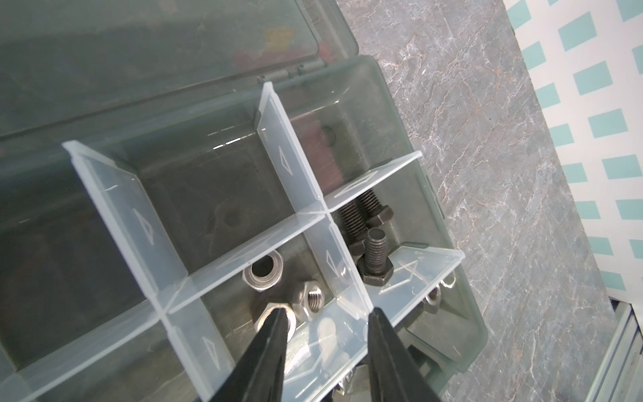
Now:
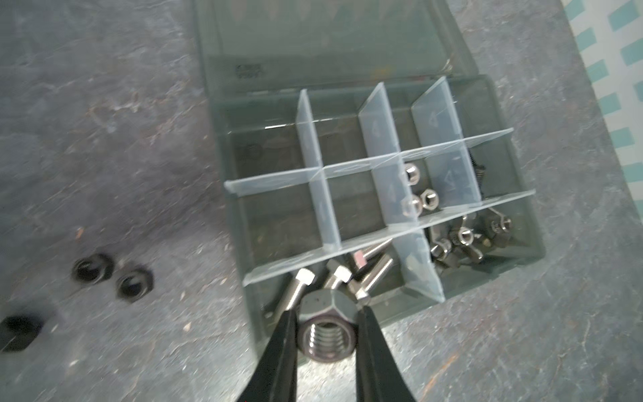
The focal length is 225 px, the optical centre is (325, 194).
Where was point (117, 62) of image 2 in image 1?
out of view
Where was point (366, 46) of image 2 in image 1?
[136, 18]
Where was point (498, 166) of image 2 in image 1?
[411, 204]
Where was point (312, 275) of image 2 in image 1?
out of view
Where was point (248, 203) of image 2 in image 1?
out of view
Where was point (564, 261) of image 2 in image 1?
[505, 280]
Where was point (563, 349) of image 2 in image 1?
[513, 390]
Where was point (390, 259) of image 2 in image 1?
out of view
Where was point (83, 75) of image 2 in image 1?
out of view
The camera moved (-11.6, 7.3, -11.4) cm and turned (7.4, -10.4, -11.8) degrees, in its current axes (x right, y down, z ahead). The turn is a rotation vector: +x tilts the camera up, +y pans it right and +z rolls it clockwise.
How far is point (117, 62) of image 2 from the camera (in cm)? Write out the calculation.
Match in image 1: out of view, so can't triangulate
Depth ≈ 20.7 cm
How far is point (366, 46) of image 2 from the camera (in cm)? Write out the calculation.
Match in image 1: (136, 18)
Lens distortion: small, but non-square pixels can throw off triangulation
Depth ≈ 27.6 cm
